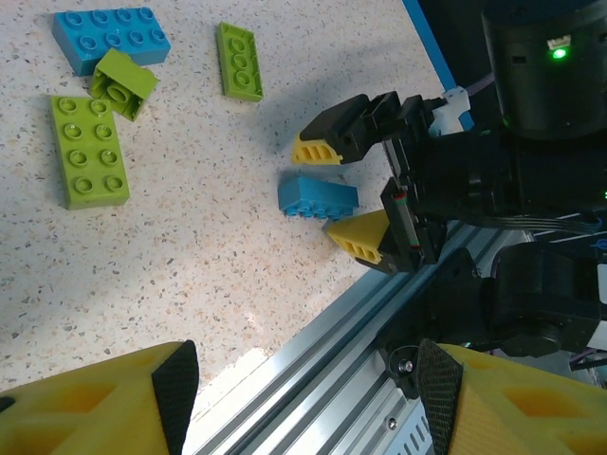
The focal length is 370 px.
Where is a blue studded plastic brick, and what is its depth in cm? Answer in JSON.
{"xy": [85, 35], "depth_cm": 22.3}
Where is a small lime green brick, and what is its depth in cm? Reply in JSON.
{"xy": [120, 81], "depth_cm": 22.2}
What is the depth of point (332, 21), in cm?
41.7
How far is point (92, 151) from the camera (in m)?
0.214
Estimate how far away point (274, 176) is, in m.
0.315
